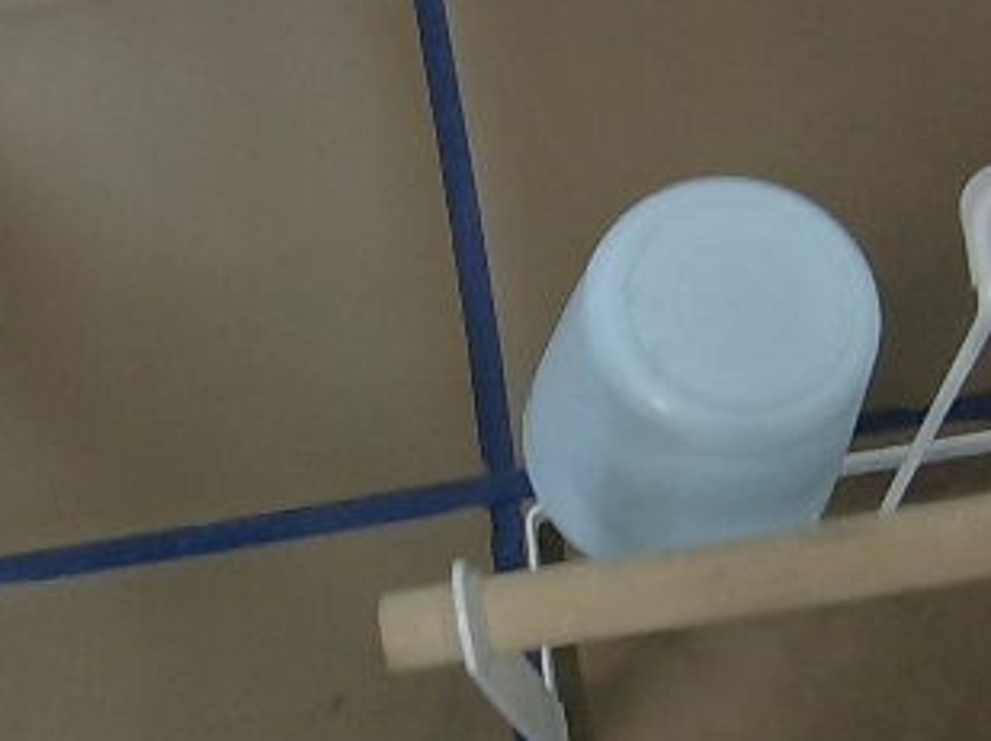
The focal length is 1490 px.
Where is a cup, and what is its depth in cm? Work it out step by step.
Position in the image: (707, 364)
Edge pixels: (555, 328), (850, 426)
Size in pixels = sqrt((850 - 555)**2 + (426 - 328)**2) = 311 px
True size ~ 6.1 cm
Distance = focal length * true size / size in pixels = 1490 * 6.1 / 311 = 29.2 cm
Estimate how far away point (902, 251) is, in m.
0.450
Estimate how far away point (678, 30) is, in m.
0.487
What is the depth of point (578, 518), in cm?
32.7
